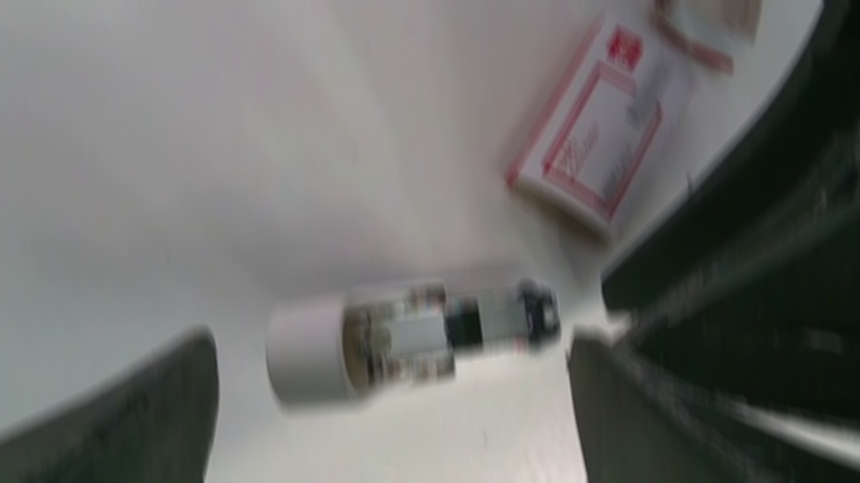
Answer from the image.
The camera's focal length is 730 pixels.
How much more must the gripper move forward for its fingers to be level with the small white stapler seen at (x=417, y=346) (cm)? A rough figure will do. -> 3 cm or so.
